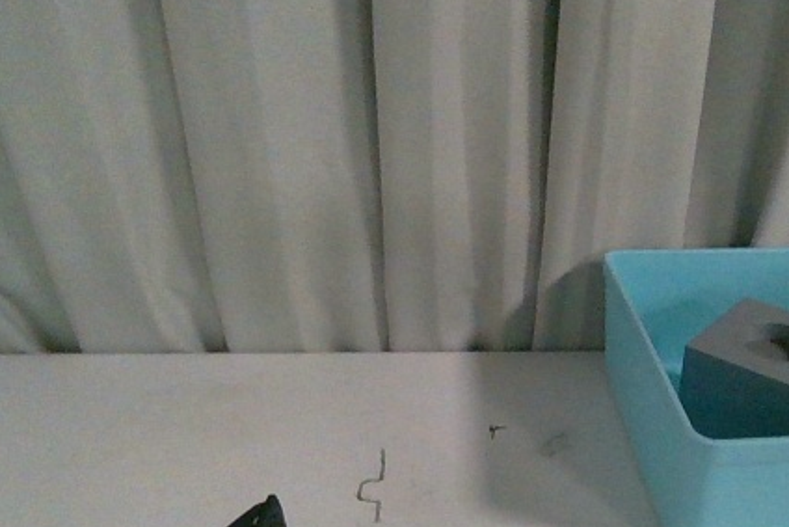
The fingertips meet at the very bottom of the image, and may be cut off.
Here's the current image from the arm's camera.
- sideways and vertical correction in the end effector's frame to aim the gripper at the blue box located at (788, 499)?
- 5.6 in to the right, 7.7 in down.
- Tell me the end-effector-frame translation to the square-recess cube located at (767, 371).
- 6.0 in to the right, 6.5 in down, 12.1 in forward.
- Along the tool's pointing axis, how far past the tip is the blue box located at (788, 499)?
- Approximately 8.9 in.
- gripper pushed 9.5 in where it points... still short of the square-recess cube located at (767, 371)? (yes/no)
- Yes.
